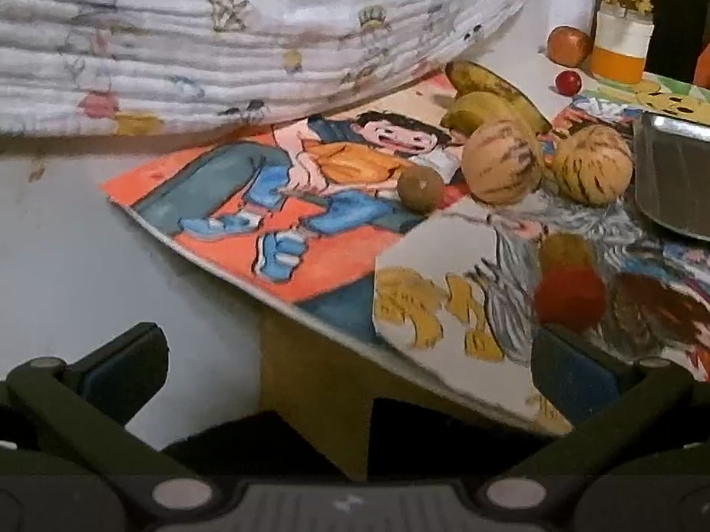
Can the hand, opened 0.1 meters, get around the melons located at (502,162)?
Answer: yes
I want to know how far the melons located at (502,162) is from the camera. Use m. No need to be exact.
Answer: The depth is 0.32 meters.
